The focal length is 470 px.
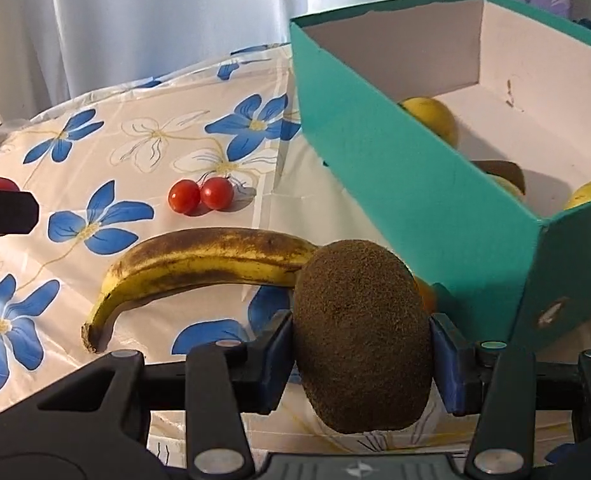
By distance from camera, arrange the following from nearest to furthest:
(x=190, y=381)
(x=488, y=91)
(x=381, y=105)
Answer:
(x=190, y=381) → (x=381, y=105) → (x=488, y=91)

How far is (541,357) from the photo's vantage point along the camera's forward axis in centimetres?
23.0

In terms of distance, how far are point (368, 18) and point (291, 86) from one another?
0.14 meters

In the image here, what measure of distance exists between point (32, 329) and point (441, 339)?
297 mm

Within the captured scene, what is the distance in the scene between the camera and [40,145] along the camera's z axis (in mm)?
506

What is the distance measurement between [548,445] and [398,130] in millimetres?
175

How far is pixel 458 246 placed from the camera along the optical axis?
8.83 inches

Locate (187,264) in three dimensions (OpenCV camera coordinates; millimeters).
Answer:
(-68, 16, 295)

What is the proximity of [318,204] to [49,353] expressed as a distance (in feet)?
0.73

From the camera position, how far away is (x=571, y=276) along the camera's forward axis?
0.19 meters

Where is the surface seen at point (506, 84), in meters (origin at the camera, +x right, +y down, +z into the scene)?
(0.208, -0.155, 0.422)

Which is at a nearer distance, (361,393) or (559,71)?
(361,393)

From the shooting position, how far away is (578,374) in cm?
7.8

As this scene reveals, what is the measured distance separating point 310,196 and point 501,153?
16.6 cm

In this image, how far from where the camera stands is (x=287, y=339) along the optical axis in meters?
0.12

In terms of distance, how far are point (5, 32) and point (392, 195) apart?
57.9 cm

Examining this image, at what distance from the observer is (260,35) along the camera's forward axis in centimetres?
62.1

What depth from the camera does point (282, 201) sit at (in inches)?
14.24

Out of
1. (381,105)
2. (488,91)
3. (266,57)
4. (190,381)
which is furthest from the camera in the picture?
(266,57)

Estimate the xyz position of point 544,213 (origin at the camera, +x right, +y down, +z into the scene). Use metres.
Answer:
(0.179, -0.017, 0.310)

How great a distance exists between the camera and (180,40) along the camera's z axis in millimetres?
608

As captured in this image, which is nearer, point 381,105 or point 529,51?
point 381,105

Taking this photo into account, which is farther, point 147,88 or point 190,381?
point 147,88
